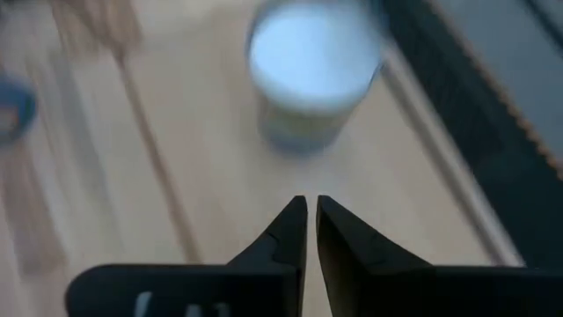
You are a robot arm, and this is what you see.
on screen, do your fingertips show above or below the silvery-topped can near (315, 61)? below
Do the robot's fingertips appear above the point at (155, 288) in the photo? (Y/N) Y
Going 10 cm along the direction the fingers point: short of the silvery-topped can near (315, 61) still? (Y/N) N
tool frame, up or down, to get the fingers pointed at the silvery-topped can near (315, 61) up
